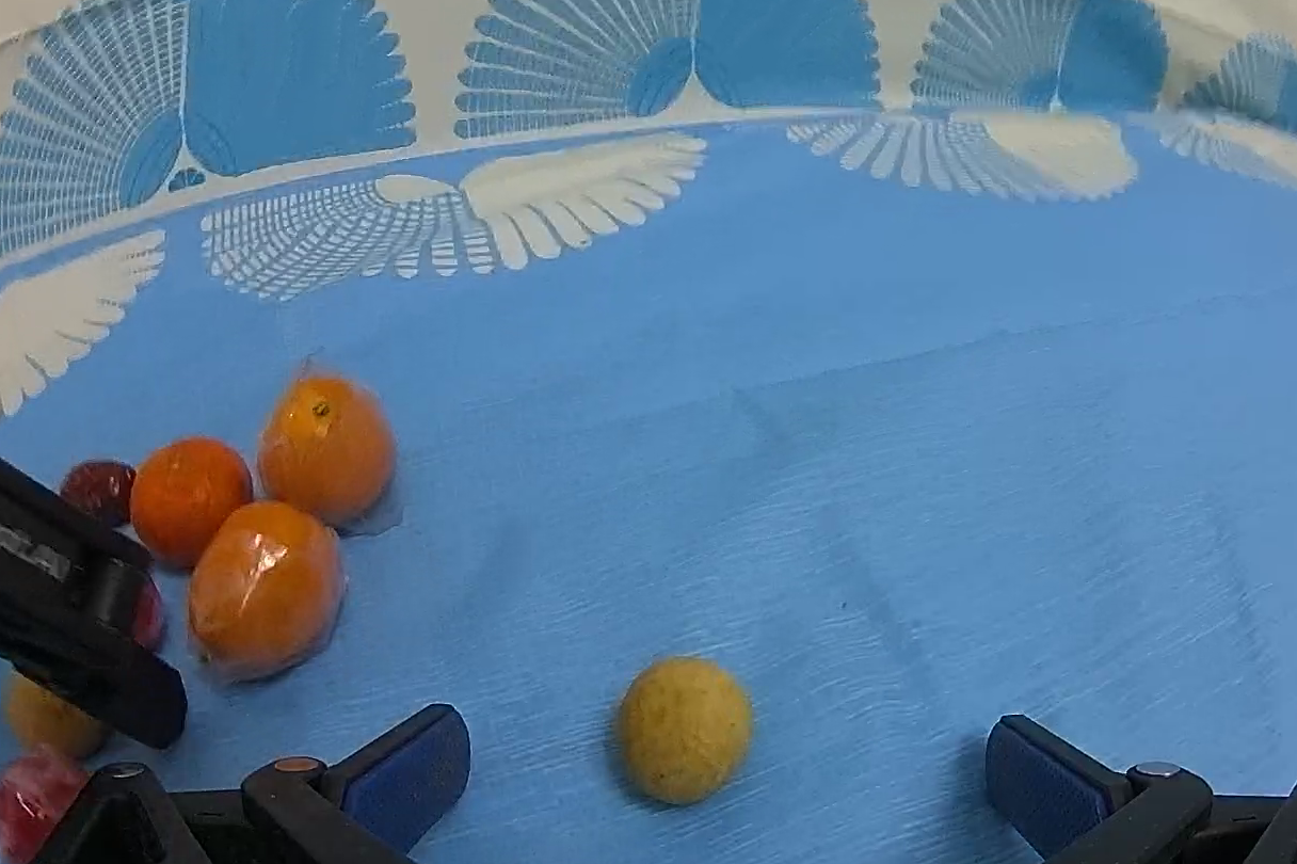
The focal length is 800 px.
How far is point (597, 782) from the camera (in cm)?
14.3
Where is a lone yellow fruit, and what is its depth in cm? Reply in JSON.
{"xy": [684, 732], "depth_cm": 13.5}
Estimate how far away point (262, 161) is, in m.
0.352
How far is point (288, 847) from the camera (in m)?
0.071
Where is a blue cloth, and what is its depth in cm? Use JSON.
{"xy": [949, 508], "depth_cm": 19.7}
